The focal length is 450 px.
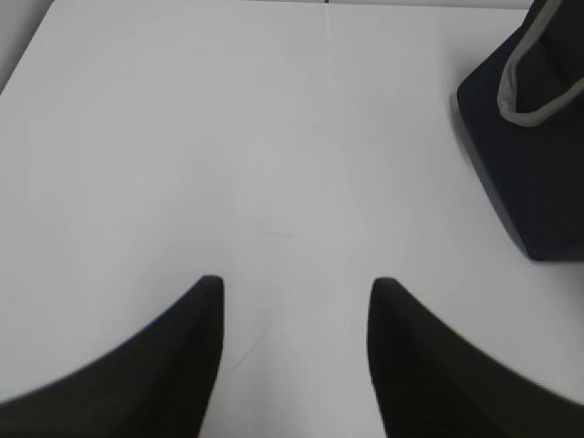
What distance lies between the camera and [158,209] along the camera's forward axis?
45.5 centimetres

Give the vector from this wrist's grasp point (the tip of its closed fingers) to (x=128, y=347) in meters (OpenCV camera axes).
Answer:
(-0.031, -0.006, -0.040)

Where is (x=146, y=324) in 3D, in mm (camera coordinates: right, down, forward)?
(-123, 101, 380)

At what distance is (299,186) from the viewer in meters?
0.481

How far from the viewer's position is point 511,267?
0.425 meters

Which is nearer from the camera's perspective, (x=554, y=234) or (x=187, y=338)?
(x=187, y=338)

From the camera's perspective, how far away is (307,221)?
45.3 cm

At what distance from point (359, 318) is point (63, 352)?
0.244 meters

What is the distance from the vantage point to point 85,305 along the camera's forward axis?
38.9 cm

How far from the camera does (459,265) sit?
1.395ft

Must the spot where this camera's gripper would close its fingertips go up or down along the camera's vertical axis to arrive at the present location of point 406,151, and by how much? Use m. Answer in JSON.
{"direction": "up", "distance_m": 0.093}

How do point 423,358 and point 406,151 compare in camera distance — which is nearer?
point 423,358

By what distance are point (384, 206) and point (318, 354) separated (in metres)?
0.173

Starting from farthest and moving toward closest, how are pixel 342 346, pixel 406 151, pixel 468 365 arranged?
pixel 406 151, pixel 342 346, pixel 468 365

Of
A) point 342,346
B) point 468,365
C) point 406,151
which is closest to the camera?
point 468,365

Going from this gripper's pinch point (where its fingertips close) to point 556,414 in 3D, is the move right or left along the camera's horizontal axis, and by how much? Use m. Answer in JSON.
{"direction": "right", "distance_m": 0.033}

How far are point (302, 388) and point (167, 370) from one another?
0.303m

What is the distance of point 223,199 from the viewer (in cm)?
46.6

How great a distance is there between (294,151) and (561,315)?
0.305 meters

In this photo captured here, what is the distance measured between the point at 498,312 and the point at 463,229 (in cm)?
8.9

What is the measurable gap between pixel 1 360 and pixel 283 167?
30.8cm

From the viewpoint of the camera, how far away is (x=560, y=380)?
1.183 feet

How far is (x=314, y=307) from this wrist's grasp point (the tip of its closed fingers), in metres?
0.280

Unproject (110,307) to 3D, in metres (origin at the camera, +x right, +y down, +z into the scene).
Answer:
(-0.156, 0.089, 0.388)

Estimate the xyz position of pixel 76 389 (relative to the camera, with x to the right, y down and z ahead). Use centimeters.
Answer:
(-3.1, 2.7, 6.5)

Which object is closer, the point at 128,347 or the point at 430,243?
the point at 128,347

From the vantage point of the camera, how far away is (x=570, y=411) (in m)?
0.062
